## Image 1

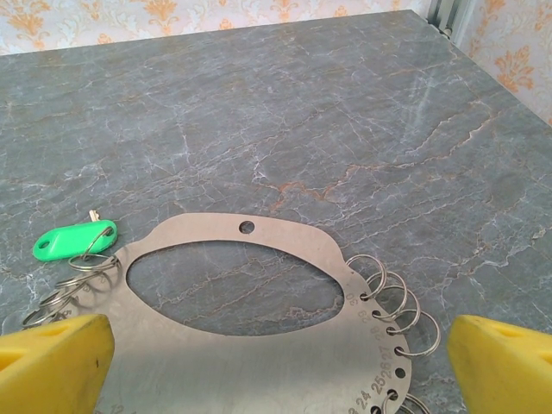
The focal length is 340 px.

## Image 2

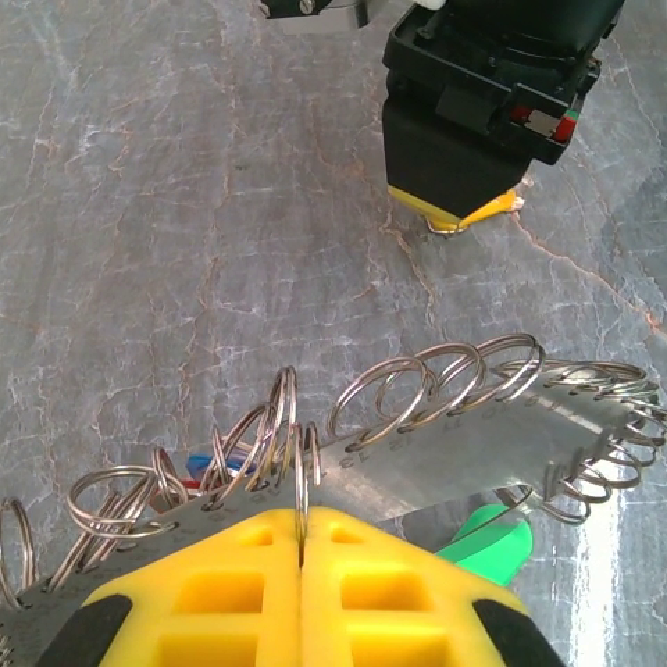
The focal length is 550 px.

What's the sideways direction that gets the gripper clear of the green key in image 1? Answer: right
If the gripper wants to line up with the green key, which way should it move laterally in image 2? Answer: right
